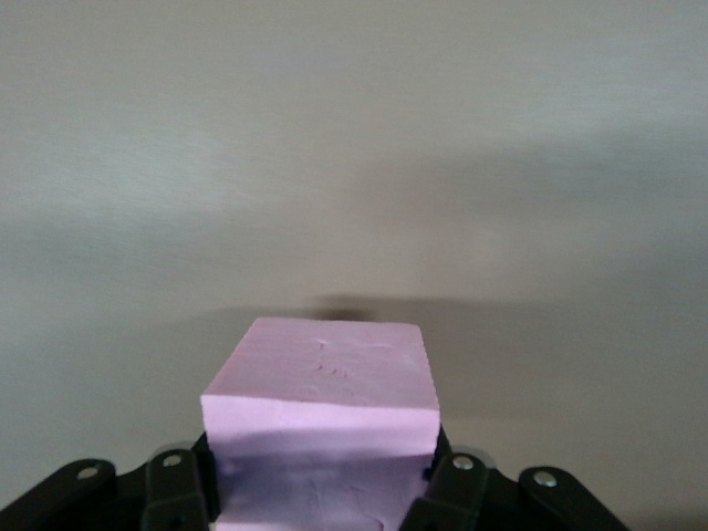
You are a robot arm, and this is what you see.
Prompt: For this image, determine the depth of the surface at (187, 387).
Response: Roughly 8.7 in

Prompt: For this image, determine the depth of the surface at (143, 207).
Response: Roughly 8.0 in

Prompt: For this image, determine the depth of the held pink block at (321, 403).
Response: Roughly 4.6 in

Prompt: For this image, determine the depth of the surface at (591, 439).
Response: Roughly 8.5 in

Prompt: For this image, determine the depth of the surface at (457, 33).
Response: Roughly 7.1 in

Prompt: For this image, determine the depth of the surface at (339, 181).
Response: Roughly 7.7 in

